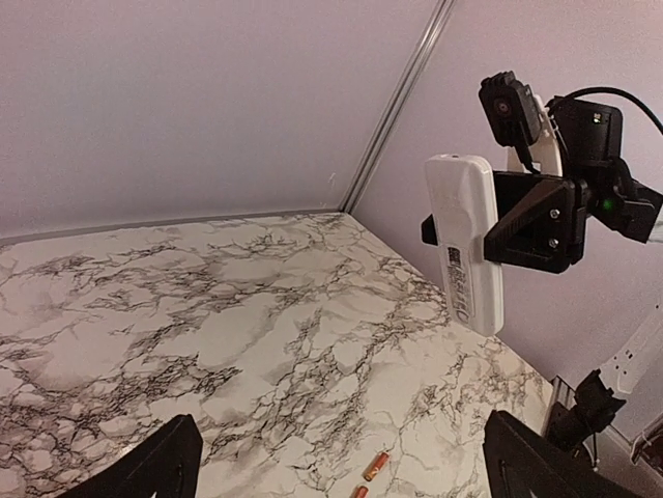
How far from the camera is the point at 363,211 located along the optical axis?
1.002m

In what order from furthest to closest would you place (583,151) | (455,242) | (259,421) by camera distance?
1. (259,421)
2. (583,151)
3. (455,242)

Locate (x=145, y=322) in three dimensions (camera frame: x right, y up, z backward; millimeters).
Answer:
(-243, -83, -392)

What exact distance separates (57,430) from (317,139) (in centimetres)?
73.0

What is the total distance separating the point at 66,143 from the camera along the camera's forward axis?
393 mm

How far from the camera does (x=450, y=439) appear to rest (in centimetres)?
43.1

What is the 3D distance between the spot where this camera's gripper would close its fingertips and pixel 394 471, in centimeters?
34.0

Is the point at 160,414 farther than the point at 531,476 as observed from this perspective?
Yes

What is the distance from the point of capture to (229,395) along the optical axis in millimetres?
363

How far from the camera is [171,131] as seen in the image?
51.7 cm

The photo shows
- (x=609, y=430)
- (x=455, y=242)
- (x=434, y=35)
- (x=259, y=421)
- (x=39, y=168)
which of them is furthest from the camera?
(x=434, y=35)

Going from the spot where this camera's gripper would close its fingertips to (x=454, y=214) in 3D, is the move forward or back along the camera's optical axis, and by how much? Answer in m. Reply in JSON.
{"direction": "forward", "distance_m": 0.114}

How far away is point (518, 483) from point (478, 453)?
0.440m

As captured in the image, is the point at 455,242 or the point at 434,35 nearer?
the point at 455,242

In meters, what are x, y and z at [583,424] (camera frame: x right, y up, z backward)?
(0.419, -0.287, -0.447)

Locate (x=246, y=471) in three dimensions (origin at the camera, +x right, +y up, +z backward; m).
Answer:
(-0.092, -0.214, -0.296)

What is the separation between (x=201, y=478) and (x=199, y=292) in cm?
27.4

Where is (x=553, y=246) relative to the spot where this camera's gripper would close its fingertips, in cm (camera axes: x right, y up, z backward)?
(14.8, 6.0, -11.7)

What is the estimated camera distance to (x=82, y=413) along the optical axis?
0.258m

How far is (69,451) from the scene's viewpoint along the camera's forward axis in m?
0.222

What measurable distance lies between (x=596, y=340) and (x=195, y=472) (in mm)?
832

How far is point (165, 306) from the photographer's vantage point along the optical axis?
1.405ft

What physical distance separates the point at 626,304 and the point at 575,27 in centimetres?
62.5

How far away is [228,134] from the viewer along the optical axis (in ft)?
1.977

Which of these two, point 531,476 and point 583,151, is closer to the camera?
point 531,476

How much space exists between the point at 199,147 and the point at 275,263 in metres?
0.252

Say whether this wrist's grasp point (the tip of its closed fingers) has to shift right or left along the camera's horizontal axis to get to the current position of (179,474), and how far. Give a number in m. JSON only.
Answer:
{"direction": "left", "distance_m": 0.046}
